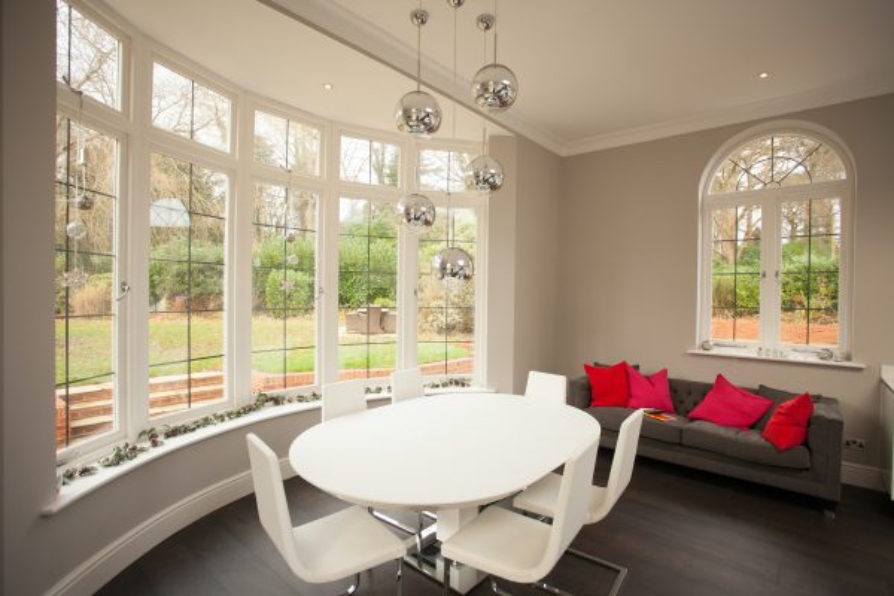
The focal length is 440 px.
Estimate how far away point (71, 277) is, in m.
2.100
